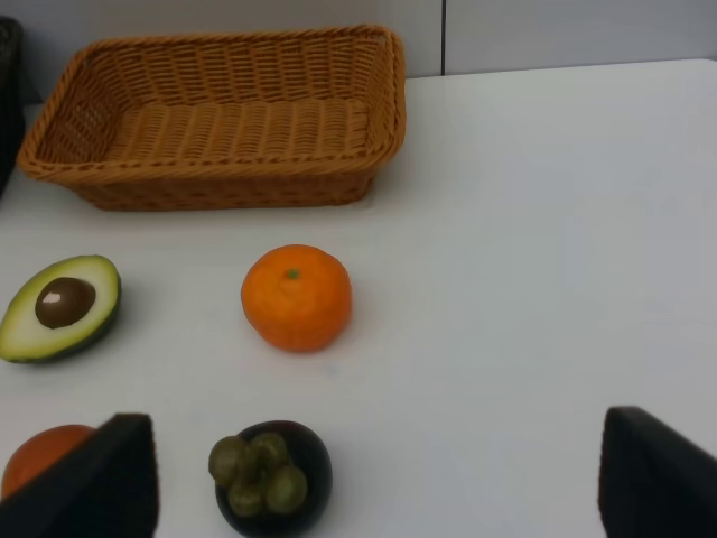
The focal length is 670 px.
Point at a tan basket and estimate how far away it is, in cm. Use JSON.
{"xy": [219, 124], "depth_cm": 65.4}
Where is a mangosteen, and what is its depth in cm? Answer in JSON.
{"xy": [271, 476], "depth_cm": 34.5}
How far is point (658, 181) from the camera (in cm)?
53.9
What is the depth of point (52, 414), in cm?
44.8
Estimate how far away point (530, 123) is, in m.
0.606
